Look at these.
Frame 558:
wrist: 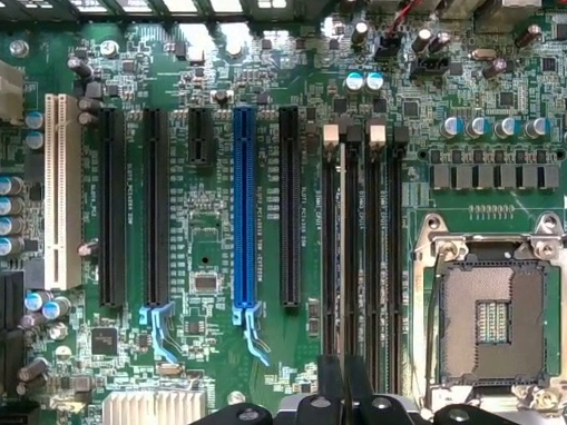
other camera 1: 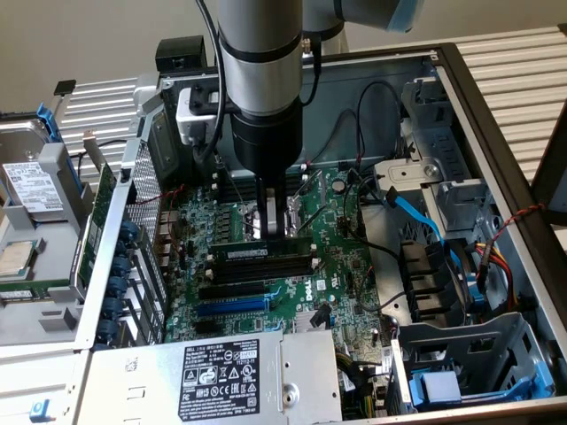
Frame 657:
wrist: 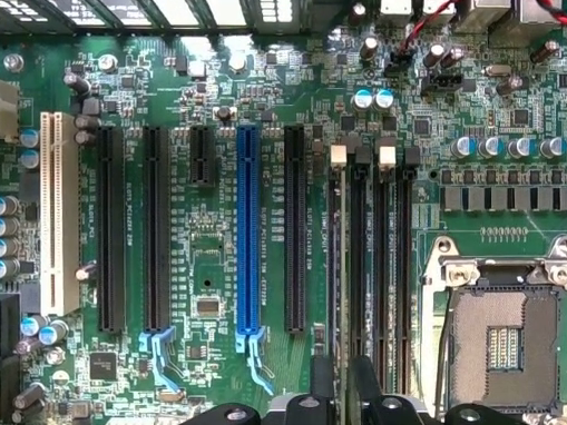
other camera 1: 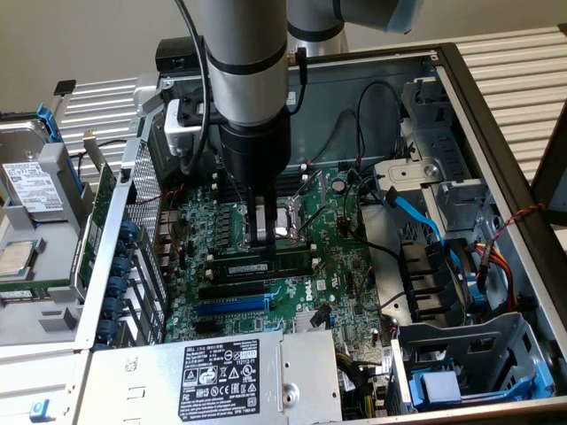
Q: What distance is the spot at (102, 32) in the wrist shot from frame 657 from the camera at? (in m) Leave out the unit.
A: 0.199
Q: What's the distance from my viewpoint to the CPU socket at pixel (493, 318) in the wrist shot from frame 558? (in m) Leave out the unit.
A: 0.203
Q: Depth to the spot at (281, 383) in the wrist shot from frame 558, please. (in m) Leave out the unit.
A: 0.207
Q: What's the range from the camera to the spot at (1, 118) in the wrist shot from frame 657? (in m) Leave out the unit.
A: 0.190
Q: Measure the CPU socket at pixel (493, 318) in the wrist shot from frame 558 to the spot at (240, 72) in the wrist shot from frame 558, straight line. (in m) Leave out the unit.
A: 0.168
